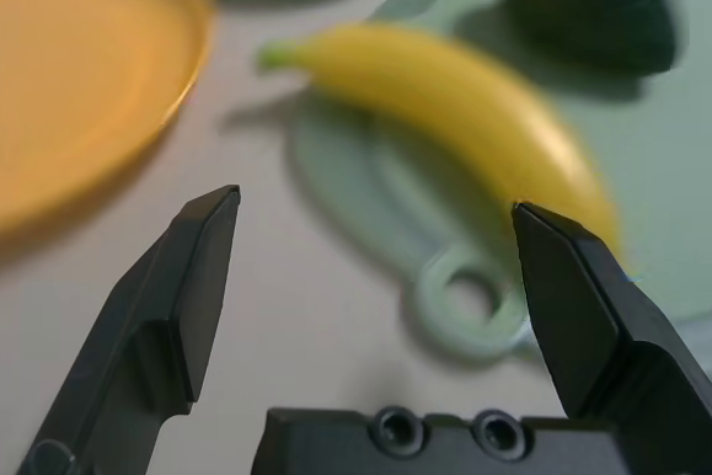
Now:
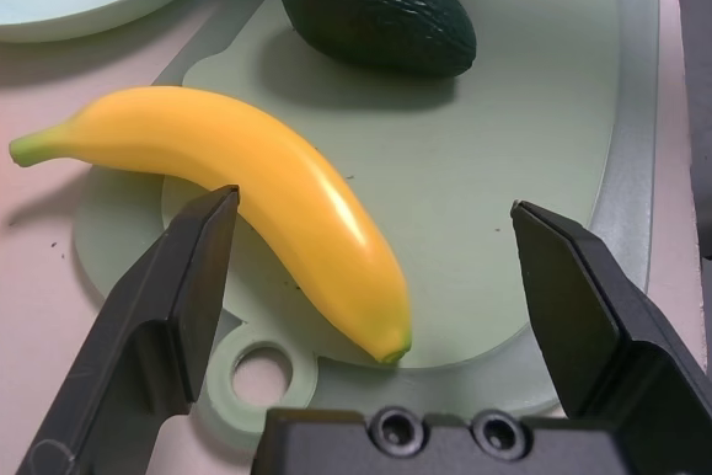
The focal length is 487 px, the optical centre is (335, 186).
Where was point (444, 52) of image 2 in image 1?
[653, 49]
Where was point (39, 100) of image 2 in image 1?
[249, 25]
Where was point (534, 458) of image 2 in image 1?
on the gripper
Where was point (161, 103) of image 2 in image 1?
[400, 41]
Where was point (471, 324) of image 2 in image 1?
[668, 295]
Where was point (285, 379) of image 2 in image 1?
[491, 305]
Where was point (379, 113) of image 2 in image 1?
[572, 96]
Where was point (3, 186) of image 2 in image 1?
[220, 92]
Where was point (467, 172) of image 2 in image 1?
[661, 163]
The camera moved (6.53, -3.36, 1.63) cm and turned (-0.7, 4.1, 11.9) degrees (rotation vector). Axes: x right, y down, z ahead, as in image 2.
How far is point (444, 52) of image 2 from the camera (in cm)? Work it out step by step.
In image 1: (653, 49)
Lens distortion: small
Corrected for the turn = (653, 49) rotated by (0.7, -4.1, -11.9) degrees = (573, -9)
Disparity in x = 573 − 444 = 129 px
Pixels from centre = 573 − 335 = 238 px
Depth = (focal length × move right − pixels from centre × move ahead) / disparity = (487 × 6.53 − 238 × 1.63) / 129 = (3180.11 − 387.94) / 129 = 2792.17 / 129 = 21.6 cm
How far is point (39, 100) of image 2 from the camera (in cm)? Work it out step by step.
In image 1: (249, 25)
Lens distortion: small
Corrected for the turn = (249, 25) rotated by (0.7, -4.1, -11.9) degrees = (179, 41)
Disparity in x = 179 − 39 = 140 px
Pixels from centre = 179 − 335 = -156 px
Depth = (focal length × move right − pixels from centre × move ahead) / disparity = (487 × 6.53 − (-156) × 1.63) / 140 = (3180.11 − (-254.28)) / 140 = 3434.39 / 140 = 24.5 cm
